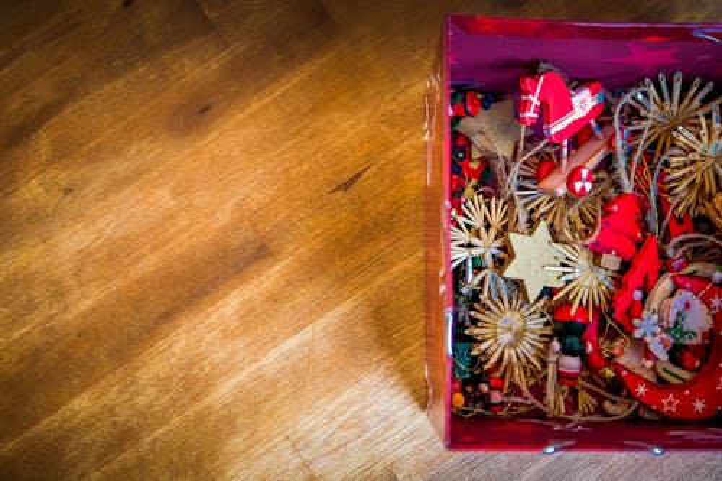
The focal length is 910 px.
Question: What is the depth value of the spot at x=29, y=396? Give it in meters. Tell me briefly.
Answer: It's roughly 0.573 metres from the lens.

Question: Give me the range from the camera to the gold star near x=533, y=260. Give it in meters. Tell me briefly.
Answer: 0.498 metres, roughly.

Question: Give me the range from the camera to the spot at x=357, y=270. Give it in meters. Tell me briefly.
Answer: Looks like 0.569 metres.

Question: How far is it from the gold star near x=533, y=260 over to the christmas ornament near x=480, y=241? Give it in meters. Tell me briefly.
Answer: The distance is about 0.032 metres.

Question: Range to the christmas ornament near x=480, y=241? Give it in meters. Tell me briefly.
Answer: I'd estimate 0.509 metres.

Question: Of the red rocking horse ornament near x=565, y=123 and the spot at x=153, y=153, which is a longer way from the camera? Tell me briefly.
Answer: The spot at x=153, y=153.

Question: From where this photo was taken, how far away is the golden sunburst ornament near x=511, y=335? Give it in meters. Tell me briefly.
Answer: 0.507 metres.

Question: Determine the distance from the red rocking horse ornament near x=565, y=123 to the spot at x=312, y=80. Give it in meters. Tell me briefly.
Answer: 0.171 metres

